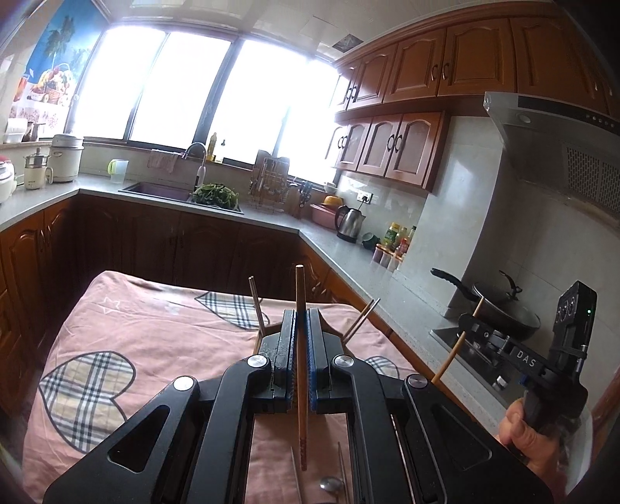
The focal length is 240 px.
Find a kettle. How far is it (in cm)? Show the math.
Position in the image: (349, 226)
Opposite edges: (334, 218), (360, 228)
Size in the image = √((360 − 334)² + (228 − 218)²) = 28 px
Actual size ≈ 19.6 cm
Depth = focal length × actual size / size in the image = 240 × 19.6 / 28 = 168.0 cm
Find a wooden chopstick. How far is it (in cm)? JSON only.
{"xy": [461, 338], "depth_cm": 19.4}
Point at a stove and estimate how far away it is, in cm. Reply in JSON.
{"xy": [481, 365], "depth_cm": 51.0}
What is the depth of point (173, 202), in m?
1.19
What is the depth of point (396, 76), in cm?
100.2
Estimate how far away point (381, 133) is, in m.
1.28
